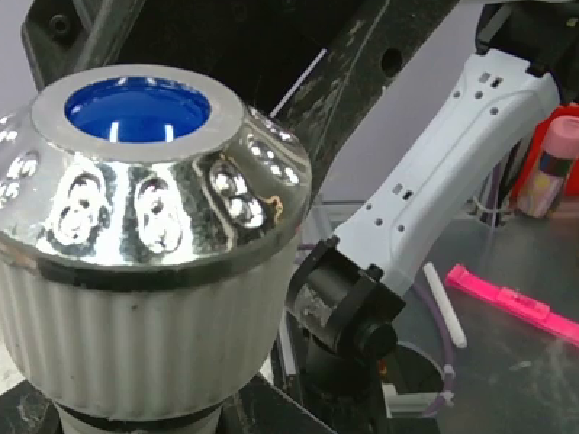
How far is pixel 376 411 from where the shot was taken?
0.569 metres

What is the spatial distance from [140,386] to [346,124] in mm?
138

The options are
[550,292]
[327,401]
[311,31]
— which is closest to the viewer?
[311,31]

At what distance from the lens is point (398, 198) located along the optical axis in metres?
0.512

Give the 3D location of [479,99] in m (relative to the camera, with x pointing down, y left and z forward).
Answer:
(-0.088, -0.140, 0.510)

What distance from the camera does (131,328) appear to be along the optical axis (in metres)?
0.056

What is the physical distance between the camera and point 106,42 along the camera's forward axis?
150 mm

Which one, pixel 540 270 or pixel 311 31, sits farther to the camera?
pixel 540 270

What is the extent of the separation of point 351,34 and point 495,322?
22.13 inches

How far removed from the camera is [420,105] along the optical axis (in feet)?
2.681

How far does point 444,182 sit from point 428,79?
1.085 ft

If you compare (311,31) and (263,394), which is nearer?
(263,394)

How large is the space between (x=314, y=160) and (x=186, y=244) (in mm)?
126

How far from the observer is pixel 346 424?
1.822ft

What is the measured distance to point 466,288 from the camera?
0.729m

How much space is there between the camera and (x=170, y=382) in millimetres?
62

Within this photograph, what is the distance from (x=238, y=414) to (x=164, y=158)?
4.8 centimetres

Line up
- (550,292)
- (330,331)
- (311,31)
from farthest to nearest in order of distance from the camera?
(550,292)
(330,331)
(311,31)

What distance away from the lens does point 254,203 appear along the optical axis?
0.199 ft

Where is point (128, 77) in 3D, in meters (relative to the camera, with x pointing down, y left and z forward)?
(-0.016, 0.018, 0.070)

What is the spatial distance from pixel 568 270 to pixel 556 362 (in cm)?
15.7

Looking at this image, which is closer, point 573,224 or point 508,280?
point 508,280

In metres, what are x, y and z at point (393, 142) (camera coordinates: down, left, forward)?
(-0.093, -0.128, 0.843)
